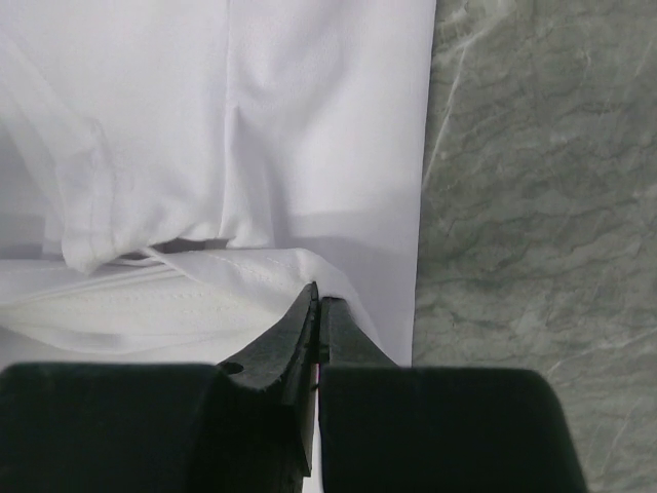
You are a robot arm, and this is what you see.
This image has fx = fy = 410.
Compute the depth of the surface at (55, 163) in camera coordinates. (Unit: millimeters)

164 millimetres

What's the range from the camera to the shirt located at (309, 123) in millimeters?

155 millimetres

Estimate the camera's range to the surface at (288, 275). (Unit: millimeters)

156 millimetres

